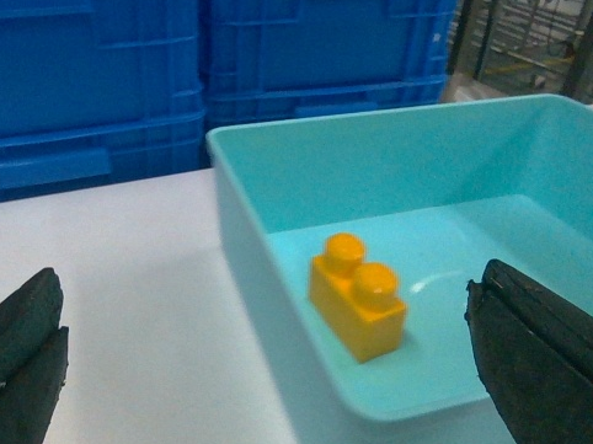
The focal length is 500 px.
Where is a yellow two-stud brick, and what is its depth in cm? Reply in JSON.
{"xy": [352, 289], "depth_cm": 29.7}
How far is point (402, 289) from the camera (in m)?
0.354
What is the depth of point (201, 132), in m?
0.522
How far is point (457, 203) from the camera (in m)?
0.453
